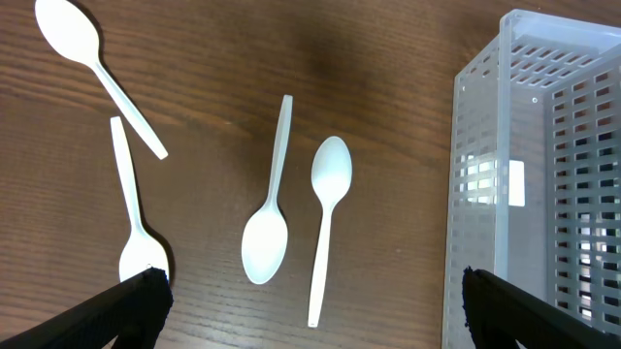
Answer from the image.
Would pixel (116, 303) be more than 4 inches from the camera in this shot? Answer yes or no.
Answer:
no
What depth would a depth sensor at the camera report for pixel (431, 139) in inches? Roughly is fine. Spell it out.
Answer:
twelve inches
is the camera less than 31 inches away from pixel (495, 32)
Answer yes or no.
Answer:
yes
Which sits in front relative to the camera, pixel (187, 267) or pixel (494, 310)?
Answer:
pixel (494, 310)
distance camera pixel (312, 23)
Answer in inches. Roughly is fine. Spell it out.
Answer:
twelve inches
